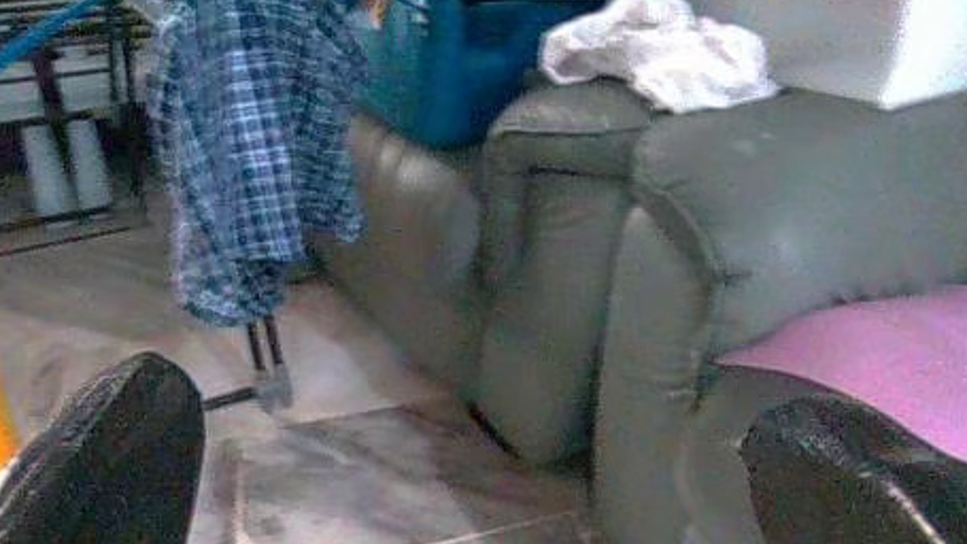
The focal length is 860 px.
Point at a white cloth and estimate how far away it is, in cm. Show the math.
Location: (687, 62)
Endpoints: (562, 24), (767, 77)
Size in the image = √((767 - 562)² + (77 - 24)²) = 212 px
Actual size ≈ 21.5 cm
Distance = focal length × actual size / size in the image = 860 × 21.5 / 212 = 87.2 cm
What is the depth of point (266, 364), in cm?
135.6
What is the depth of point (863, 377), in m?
0.728
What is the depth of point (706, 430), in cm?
86.8
